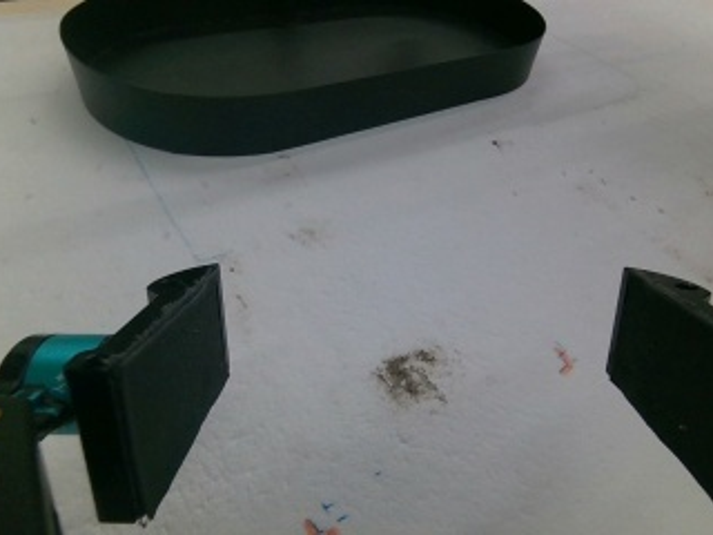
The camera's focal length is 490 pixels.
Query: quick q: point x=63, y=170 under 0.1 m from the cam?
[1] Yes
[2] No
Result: 2
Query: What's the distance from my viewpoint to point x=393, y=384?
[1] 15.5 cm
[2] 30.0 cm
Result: 1
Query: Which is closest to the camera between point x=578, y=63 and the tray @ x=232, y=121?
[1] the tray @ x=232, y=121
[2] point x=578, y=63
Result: 1
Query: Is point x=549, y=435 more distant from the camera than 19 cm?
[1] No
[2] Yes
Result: 1
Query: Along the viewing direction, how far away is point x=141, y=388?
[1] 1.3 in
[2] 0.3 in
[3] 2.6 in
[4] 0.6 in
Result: 3
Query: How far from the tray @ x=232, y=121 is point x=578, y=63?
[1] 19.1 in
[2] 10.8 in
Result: 2
